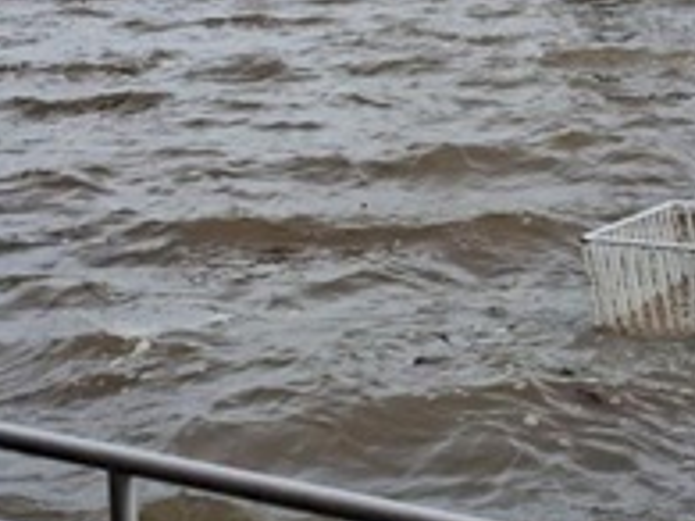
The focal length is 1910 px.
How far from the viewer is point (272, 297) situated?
9209 mm

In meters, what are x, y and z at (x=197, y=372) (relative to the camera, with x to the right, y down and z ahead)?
(-0.61, 0.45, 7.87)

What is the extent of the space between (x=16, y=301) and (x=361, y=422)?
2728mm

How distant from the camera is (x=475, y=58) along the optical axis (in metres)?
18.6

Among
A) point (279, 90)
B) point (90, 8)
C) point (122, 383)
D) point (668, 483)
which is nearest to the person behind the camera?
point (668, 483)

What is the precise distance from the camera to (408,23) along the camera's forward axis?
22262 mm

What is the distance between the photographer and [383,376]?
7676mm

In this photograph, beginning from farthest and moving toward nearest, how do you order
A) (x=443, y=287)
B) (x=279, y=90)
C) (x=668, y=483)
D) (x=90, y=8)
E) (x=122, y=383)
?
1. (x=90, y=8)
2. (x=279, y=90)
3. (x=443, y=287)
4. (x=122, y=383)
5. (x=668, y=483)

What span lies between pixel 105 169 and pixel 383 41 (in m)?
7.95

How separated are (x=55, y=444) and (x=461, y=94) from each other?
40.3 feet

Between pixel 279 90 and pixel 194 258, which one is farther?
pixel 279 90

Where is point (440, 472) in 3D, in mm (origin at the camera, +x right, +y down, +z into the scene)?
(319, 724, 6586)

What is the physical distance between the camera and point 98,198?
39.3 ft

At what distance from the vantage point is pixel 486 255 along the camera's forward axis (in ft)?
33.0

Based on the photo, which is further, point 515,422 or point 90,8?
point 90,8

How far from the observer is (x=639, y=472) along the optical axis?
251 inches

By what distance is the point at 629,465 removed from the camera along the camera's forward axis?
6.45 metres

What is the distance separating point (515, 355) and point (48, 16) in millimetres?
17722

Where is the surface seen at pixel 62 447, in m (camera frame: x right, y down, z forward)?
(-0.60, 0.39, 4.09)

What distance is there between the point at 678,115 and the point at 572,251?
485 cm

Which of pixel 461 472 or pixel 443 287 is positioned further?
pixel 443 287

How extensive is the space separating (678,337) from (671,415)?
2.92 feet

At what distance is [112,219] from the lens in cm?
1124
